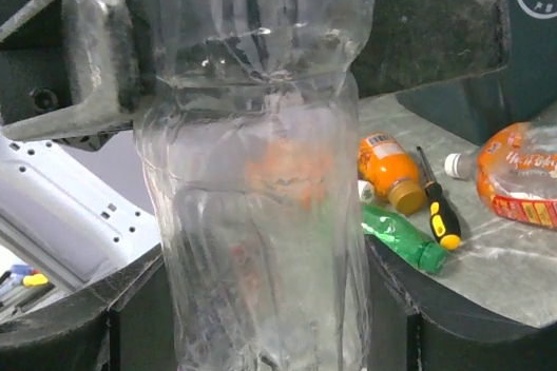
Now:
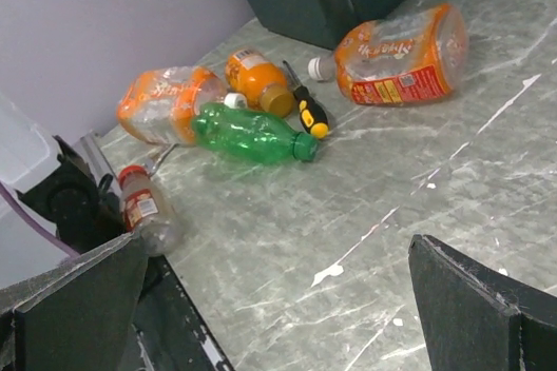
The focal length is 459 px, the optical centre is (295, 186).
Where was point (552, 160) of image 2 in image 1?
out of view
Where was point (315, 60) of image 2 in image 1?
[454, 156]
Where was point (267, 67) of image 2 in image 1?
[400, 159]
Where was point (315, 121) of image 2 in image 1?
[447, 232]
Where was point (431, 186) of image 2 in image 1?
out of view
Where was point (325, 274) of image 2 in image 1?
out of view
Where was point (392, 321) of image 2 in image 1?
out of view
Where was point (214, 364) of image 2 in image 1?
out of view
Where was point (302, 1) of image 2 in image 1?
[447, 93]
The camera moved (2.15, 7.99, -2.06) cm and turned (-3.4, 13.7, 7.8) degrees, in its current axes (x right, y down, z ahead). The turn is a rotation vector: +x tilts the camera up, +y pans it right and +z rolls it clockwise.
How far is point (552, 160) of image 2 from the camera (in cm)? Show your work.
Same point in image 1: out of view, so can't triangulate
Depth by eye ≈ 41.6 cm
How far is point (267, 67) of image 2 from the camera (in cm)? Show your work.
Same point in image 1: (400, 159)
Lens distortion: small
With the camera's turn undone = (400, 159) rotated by (3.4, -13.7, -7.8) degrees = (283, 126)
Disparity in y = 126 - 67 = 59 px
Pixels from centre = 126 - 186 = -60 px
Depth = (focal length · move down - pixels from centre · move ahead) / disparity = (459 · 7.99 - (-60) · (-2.06)) / 59 = (3667.41 - 123.6) / 59 = 3543.81 / 59 = 60.1 cm
